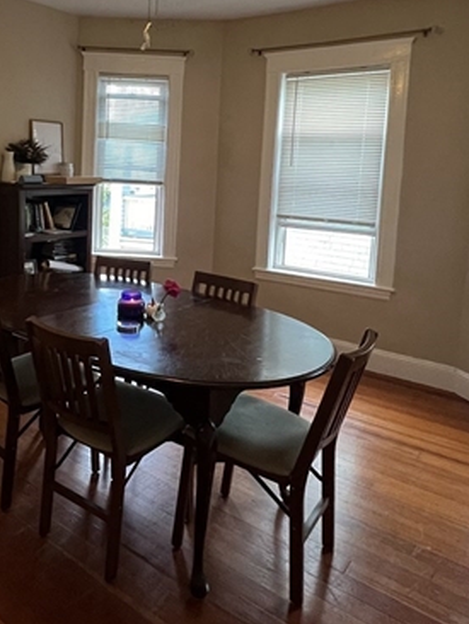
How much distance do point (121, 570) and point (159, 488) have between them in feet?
1.78

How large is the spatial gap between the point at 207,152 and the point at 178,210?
1.83 feet

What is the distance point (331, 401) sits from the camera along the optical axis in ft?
6.29

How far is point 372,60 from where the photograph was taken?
12.8 feet

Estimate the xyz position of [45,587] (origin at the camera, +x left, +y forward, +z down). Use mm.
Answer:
(677, 1988, 939)

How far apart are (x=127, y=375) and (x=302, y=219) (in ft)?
9.55

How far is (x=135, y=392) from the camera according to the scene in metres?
2.35

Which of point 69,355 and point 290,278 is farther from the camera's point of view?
point 290,278

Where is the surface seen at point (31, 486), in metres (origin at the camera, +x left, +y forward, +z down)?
(0.94, 2.51, 0.78)

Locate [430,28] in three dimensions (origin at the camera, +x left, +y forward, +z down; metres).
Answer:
(-1.32, 3.71, -1.95)

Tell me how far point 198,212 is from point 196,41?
4.75ft

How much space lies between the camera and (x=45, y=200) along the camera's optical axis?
400 cm

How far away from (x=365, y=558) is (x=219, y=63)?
365 centimetres

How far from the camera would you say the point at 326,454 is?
7.44ft

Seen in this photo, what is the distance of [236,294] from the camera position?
121 inches

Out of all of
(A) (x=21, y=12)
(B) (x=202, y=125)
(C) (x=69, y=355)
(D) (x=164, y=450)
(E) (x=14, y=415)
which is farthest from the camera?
(B) (x=202, y=125)

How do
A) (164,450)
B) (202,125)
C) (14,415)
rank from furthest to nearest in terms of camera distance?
(202,125) → (164,450) → (14,415)

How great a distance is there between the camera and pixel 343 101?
4.09 metres

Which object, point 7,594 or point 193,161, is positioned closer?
point 7,594

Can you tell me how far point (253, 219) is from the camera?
459cm

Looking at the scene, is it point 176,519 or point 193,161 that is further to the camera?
point 193,161

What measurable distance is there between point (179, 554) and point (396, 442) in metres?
1.56

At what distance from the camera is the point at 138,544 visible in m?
2.28
